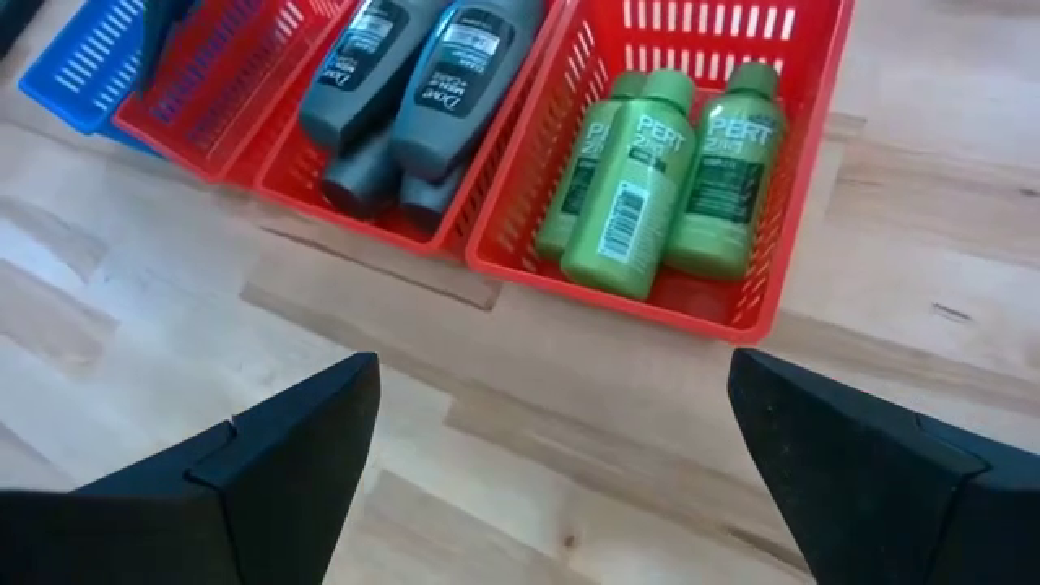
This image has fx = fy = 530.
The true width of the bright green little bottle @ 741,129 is 3 cm.
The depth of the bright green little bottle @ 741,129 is 23 cm.
